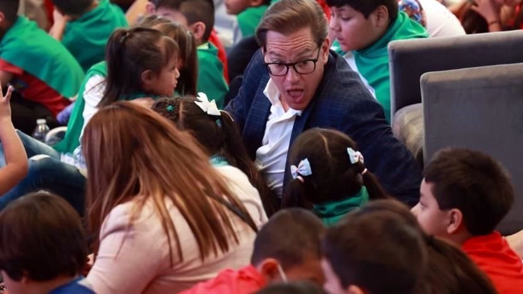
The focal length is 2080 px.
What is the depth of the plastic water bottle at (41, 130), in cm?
811.7
